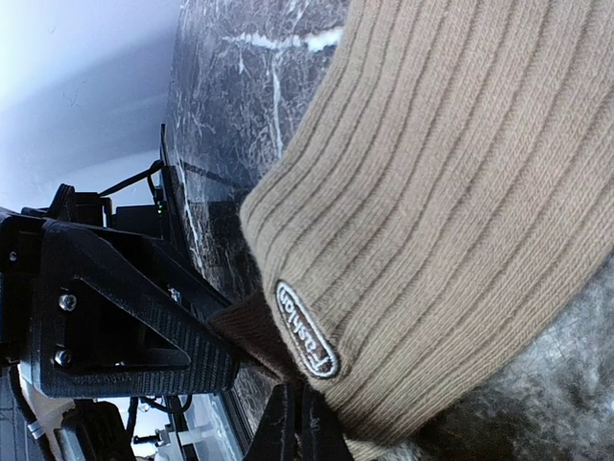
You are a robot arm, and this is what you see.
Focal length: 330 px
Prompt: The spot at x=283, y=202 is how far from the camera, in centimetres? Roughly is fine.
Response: 10 cm

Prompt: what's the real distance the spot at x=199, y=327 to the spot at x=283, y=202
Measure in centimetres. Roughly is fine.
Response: 5 cm

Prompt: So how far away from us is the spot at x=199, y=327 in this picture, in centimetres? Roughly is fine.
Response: 10 cm

